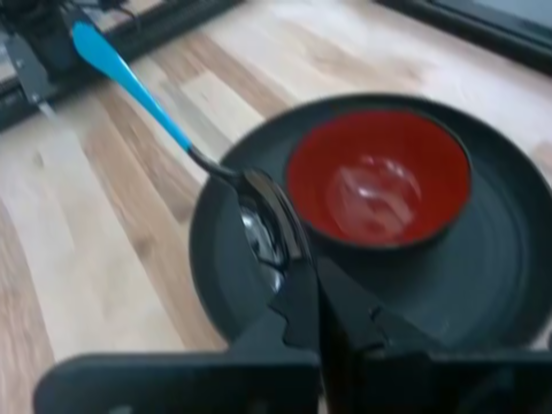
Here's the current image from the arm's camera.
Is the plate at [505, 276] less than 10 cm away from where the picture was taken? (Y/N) N.
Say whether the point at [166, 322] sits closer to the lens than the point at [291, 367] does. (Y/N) N.
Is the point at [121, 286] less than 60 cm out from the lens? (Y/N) Y.
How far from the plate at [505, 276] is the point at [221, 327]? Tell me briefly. ~18.8 cm
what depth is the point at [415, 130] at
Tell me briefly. Roughly 25.4 cm.
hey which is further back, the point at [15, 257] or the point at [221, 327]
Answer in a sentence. It's the point at [15, 257].
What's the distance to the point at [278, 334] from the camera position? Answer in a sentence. It's about 6.3 cm away.
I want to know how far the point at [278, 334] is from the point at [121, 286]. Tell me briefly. Around 27.2 cm.
